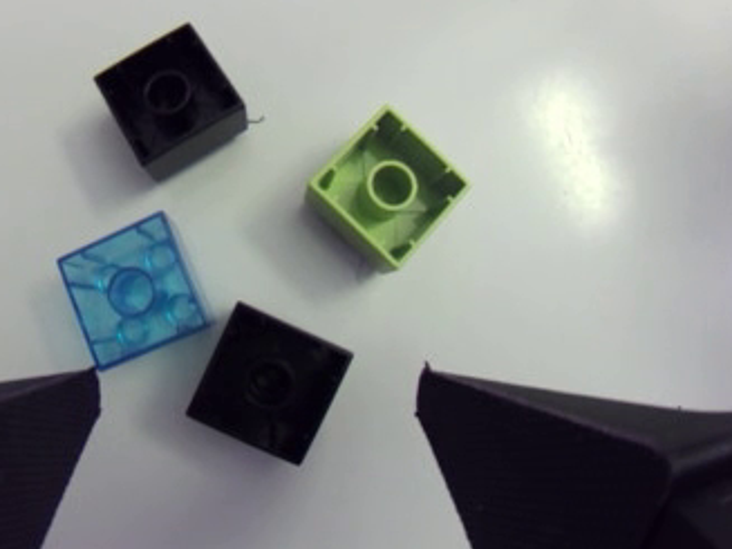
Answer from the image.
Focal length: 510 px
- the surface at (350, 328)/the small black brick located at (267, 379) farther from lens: surface at (350, 328)
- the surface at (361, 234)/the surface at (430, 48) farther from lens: surface at (430, 48)
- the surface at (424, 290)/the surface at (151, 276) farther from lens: surface at (424, 290)
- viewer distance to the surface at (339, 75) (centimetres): 15.1
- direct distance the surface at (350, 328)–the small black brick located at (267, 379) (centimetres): 3.2
